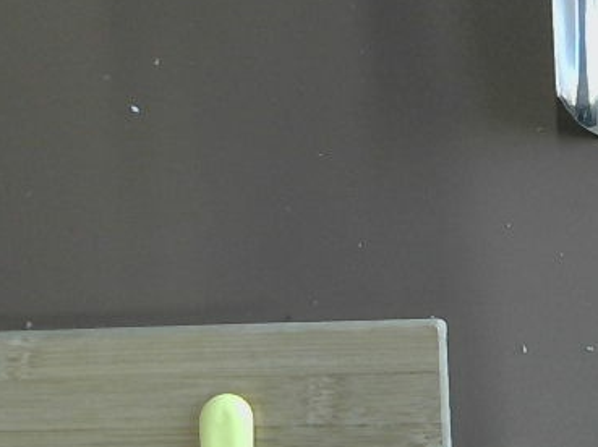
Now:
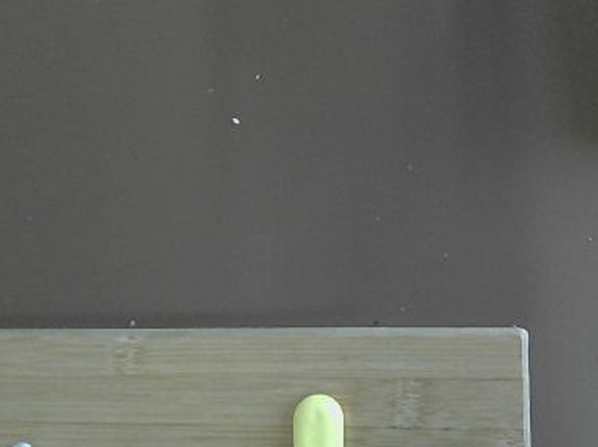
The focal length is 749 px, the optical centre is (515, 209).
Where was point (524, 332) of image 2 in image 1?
[441, 323]
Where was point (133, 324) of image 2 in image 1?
[29, 326]
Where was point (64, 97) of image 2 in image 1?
out of view
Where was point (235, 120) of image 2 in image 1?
[134, 108]
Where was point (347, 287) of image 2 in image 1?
[257, 281]
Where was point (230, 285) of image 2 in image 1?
[133, 282]
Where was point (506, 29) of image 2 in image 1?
[418, 10]
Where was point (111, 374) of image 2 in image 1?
[4, 379]
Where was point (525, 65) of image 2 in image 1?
[439, 47]
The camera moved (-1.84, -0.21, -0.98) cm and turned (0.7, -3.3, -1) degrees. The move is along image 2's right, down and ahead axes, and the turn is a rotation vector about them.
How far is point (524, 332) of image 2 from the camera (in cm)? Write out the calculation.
Same point in image 1: (441, 323)
Lens distortion: small
Without the rotation = (441, 323) rotated by (-0.7, 3.3, 1) degrees = (482, 331)
Disparity in x = 482 - 524 = -42 px
Pixels from centre = 482 - 515 = -33 px
Depth = (focal length × move right - pixels from centre × move ahead) / disparity = (749 × (-1.84) - (-33) × (-0.98)) / (-42) = (-1378.16 - 32.34) / (-42) = -1410.5 / (-42) = 33.6 cm
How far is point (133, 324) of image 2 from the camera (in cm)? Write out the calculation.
Same point in image 1: (29, 326)
Lens distortion: small
Without the rotation = (29, 326) rotated by (-0.7, 3.3, 1) degrees = (85, 323)
Disparity in x = 85 - 133 = -48 px
Pixels from centre = 85 - 515 = -430 px
Depth = (focal length × move right - pixels from centre × move ahead) / disparity = (749 × (-1.84) - (-430) × (-0.98)) / (-48) = (-1378.16 - 421.4) / (-48) = -1799.56 / (-48) = 37.5 cm
